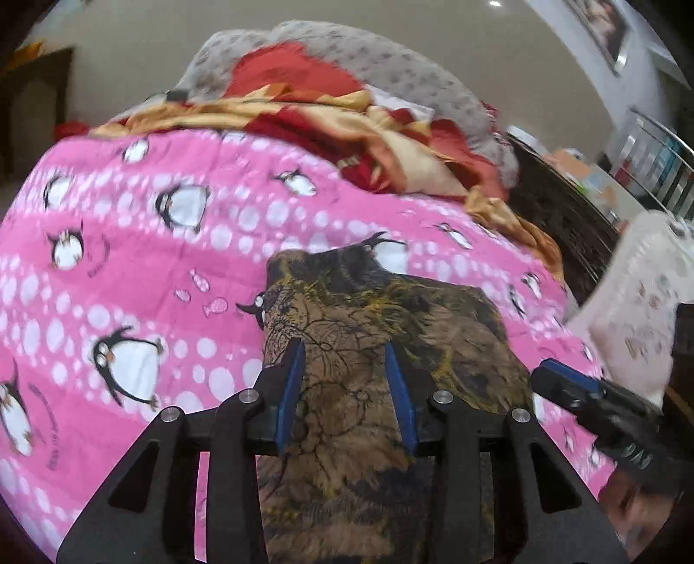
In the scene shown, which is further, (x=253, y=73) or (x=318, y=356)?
(x=253, y=73)

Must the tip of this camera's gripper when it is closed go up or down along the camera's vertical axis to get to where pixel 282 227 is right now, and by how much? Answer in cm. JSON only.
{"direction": "up", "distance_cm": 8.1}

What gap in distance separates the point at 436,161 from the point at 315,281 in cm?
27.9

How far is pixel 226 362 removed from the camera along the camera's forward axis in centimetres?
15.1

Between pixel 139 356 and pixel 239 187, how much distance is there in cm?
15.9

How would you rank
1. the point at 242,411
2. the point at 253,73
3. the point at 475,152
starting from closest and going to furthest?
the point at 242,411, the point at 253,73, the point at 475,152

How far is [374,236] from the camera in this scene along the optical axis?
240mm

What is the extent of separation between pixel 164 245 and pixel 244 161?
4.61 inches

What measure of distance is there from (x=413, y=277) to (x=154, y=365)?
20.8 cm

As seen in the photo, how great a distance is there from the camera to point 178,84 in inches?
20.78

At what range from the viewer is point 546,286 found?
48.6 cm

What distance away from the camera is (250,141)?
0.819ft

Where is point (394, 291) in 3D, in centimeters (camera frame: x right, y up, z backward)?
(4.0, -0.6, -20.9)

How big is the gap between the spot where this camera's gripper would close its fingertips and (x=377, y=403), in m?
0.037

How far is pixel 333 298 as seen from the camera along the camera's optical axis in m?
0.184

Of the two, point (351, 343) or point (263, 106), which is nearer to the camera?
point (351, 343)

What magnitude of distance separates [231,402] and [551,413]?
1.068 feet

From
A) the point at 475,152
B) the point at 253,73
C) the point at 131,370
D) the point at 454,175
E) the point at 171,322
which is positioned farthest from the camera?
the point at 475,152

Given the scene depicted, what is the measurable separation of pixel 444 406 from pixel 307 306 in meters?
0.116

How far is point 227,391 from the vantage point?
0.139 m

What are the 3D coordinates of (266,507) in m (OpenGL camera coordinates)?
(-0.038, -0.108, -0.091)

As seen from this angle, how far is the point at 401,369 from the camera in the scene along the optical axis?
3.65 inches

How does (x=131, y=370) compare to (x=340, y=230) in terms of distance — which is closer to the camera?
(x=131, y=370)

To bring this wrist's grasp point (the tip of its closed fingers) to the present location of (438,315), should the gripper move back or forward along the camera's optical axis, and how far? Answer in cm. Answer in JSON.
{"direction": "forward", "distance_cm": 8.6}

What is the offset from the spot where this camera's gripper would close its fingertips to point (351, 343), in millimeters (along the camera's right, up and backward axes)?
(5, -3, -34)

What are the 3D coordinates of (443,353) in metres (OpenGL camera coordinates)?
(0.076, -0.054, -0.189)

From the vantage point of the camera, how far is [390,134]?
304mm
